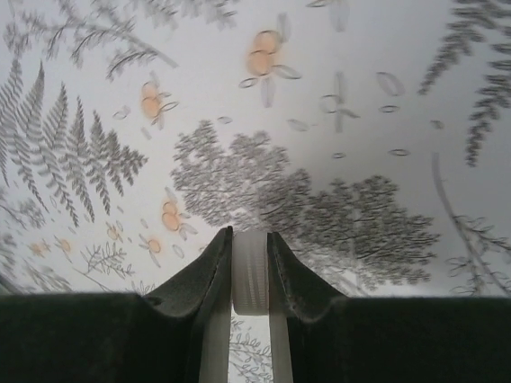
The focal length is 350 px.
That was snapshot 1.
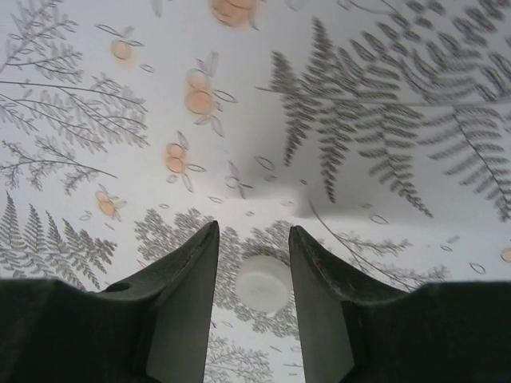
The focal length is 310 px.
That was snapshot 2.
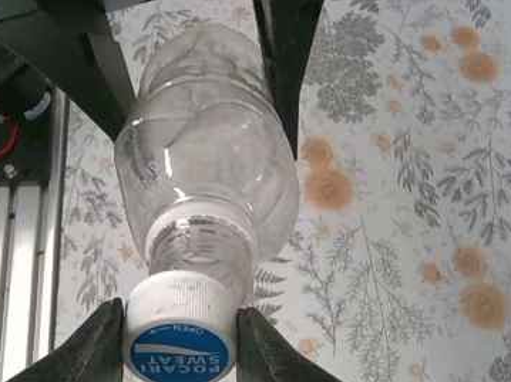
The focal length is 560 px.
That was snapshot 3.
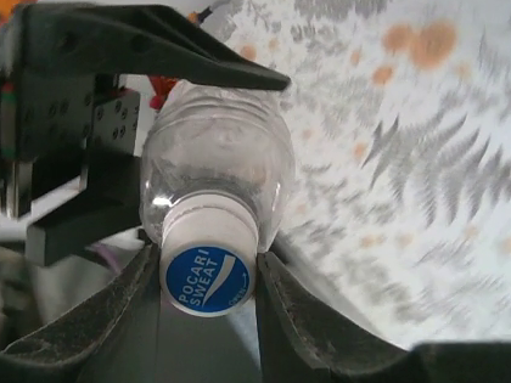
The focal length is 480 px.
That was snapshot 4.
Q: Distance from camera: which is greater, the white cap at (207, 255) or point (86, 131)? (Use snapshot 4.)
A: I'd go with point (86, 131).
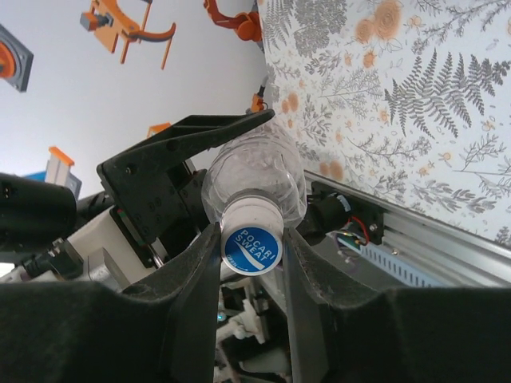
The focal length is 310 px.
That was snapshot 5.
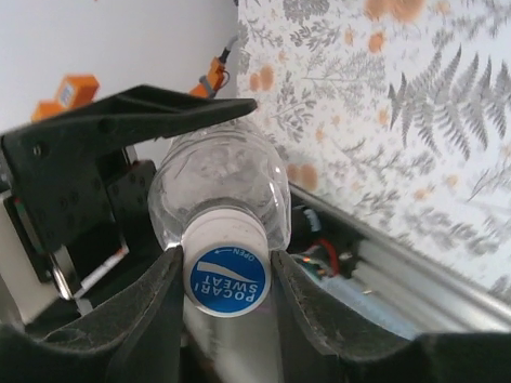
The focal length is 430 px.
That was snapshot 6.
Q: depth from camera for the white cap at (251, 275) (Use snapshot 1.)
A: About 132 mm.
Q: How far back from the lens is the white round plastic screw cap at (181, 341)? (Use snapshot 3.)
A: Roughly 130 mm.
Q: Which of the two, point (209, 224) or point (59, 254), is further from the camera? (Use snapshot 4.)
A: The farther one is point (59, 254).
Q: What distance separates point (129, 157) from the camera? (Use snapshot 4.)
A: About 266 mm from the camera.
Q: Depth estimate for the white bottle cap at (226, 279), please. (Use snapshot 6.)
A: Depth: 110 mm.
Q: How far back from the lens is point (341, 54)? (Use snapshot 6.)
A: I'd say 527 mm.
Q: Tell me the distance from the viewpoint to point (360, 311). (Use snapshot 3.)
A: 498 mm from the camera.
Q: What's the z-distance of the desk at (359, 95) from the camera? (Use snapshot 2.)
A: The desk at (359, 95) sits about 125 mm away.
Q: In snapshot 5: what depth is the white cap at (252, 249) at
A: About 135 mm from the camera.
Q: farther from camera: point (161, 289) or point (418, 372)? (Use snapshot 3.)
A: Point (418, 372), I'd say.
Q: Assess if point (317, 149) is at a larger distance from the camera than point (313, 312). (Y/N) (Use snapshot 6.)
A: Y
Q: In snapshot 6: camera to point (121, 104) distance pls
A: It's 229 mm away.
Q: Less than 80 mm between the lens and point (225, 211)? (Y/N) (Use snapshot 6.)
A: N
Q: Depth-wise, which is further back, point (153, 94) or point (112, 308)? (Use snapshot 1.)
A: Point (153, 94) is farther.
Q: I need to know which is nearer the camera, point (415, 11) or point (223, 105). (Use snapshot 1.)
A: Should be point (415, 11).
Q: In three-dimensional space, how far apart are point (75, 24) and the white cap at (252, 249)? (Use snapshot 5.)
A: About 697 mm apart.
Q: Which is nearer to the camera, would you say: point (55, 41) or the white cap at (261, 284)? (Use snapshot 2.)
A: Point (55, 41) is closer.
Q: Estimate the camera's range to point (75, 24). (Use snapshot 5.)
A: Its depth is about 616 mm.
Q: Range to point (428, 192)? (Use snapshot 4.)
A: Roughly 451 mm.
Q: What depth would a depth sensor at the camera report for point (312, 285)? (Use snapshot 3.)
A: About 505 mm from the camera.
